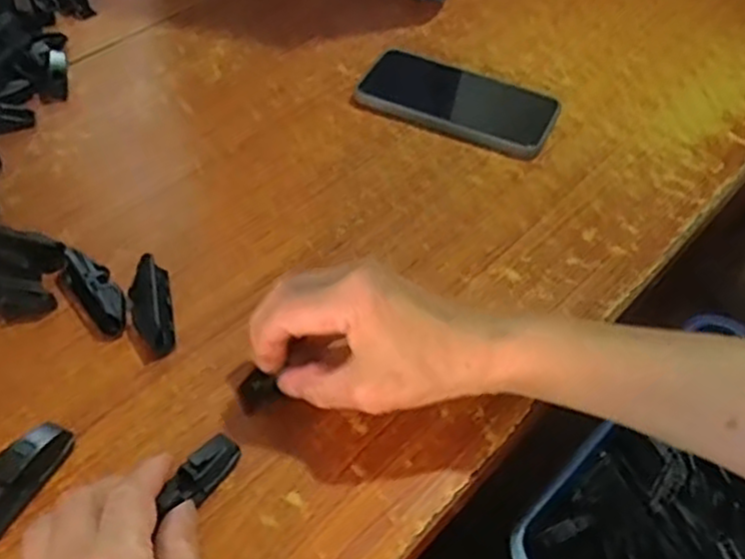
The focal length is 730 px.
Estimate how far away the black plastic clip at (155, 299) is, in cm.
46.3
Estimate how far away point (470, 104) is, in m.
0.610
